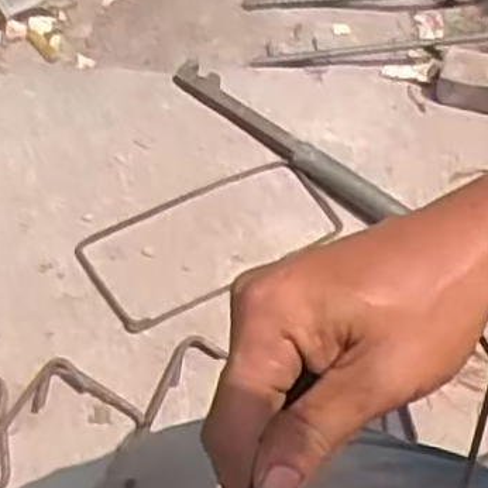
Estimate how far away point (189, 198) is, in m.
0.873
